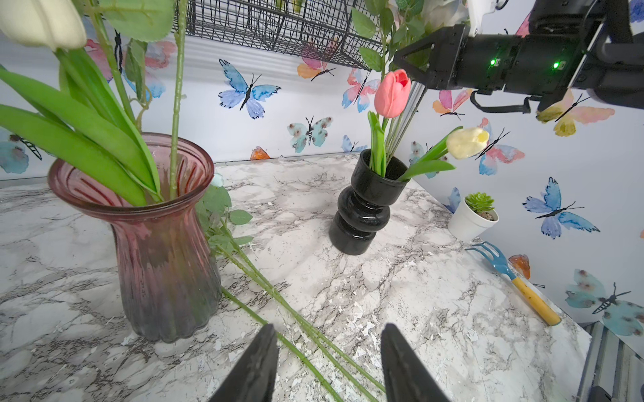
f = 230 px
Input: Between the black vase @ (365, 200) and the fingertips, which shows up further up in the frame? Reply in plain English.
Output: The black vase @ (365, 200) is further up in the frame.
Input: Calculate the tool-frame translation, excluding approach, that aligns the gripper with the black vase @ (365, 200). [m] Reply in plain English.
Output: It's 0.071 meters right and 0.081 meters down in the gripper's frame.
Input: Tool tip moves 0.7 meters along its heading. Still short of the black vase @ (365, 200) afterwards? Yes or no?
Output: No
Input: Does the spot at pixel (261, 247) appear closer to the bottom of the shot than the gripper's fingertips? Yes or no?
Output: No.
